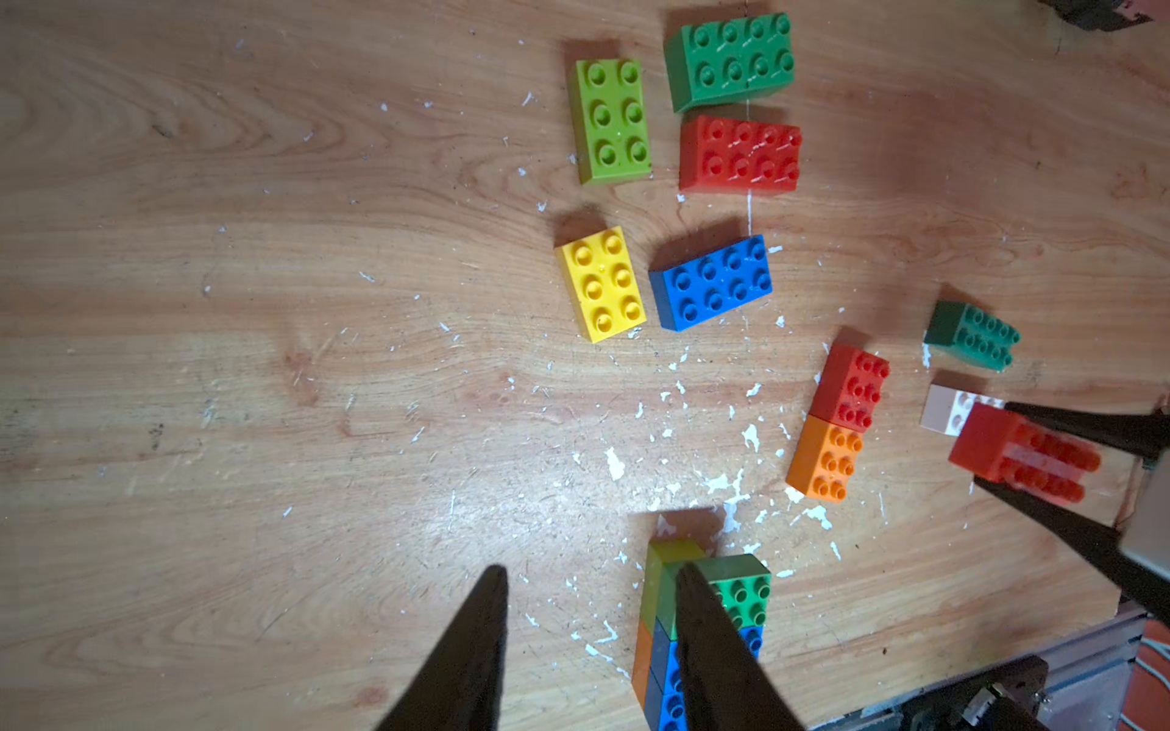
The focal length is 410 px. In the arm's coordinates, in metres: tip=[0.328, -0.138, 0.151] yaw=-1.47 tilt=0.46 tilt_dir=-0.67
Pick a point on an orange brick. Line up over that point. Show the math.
Orange brick: at (830, 445)
Going straight down, the gripper lands at: (509, 419)
Offset right in the picture ≈ 0.204 m
Offset up in the picture ≈ -0.031 m
Picture right, in the arm's axes = (cos(yaw), sin(yaw)) = (cos(-1.47), sin(-1.47)) = (0.101, -0.995)
Picture up, in the arm's axes = (-sin(yaw), cos(yaw)) = (0.995, 0.101)
Move = offset right * picture right + offset up * picture up = 0.204 * (0.101, -0.995) + (-0.031) * (0.995, 0.101) = (-0.010, -0.206) m
New position = tip + move = (0.328, -0.138) + (-0.010, -0.206) = (0.318, -0.344) m
Length of the move = sqrt((-0.010)^2 + (-0.206)^2) = 0.206 m
Lined up before moving (within 0.02 m)? 0.206 >= 0.02, so no
